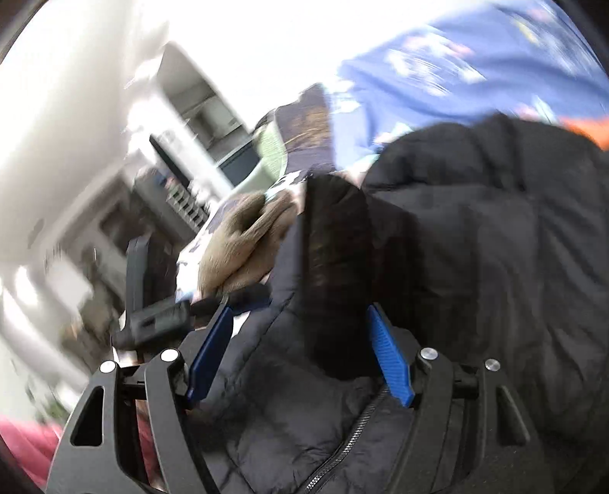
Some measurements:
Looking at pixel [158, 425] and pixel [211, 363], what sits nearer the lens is pixel [158, 425].
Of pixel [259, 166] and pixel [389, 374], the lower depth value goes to pixel [389, 374].
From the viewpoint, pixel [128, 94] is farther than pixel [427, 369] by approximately 1.838 m.
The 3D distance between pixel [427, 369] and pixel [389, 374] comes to 0.019 m.
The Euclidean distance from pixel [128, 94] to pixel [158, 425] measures 3.538 m.
